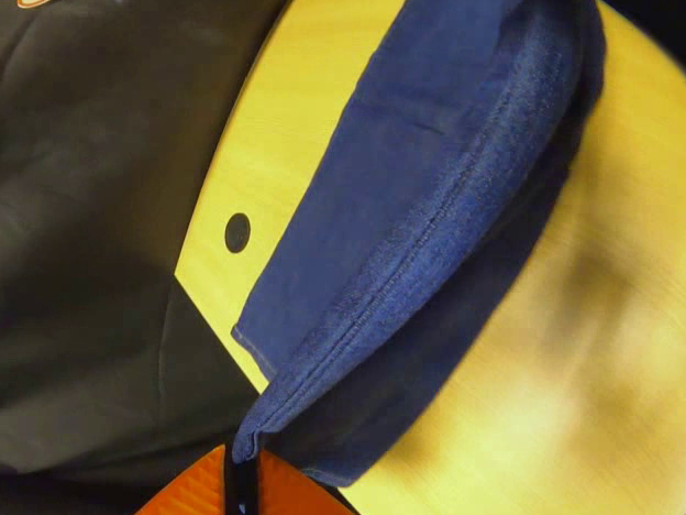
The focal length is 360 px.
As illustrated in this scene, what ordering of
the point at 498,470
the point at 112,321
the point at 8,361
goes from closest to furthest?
the point at 498,470 → the point at 8,361 → the point at 112,321

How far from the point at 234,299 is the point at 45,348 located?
11.15 inches

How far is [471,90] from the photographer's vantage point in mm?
246

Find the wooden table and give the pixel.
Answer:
[597,369]

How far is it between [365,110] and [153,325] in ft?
1.550

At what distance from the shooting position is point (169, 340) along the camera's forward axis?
20.59 inches

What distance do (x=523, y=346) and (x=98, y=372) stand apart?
550 millimetres

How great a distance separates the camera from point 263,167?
1.377ft

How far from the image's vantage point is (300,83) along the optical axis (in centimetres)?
39.5

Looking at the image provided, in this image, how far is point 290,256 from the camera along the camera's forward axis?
0.361 m

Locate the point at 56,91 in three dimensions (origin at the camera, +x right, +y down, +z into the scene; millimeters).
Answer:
(-242, -196, 214)

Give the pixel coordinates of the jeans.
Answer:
[422, 225]

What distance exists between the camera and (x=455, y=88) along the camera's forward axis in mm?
256

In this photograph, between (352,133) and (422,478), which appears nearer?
(422,478)

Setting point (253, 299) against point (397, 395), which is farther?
point (253, 299)

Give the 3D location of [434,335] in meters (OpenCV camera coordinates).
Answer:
(0.066, 0.058, 0.234)

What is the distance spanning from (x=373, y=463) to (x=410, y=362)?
110mm

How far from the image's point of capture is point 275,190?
398 millimetres

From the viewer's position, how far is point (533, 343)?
0.665 feet
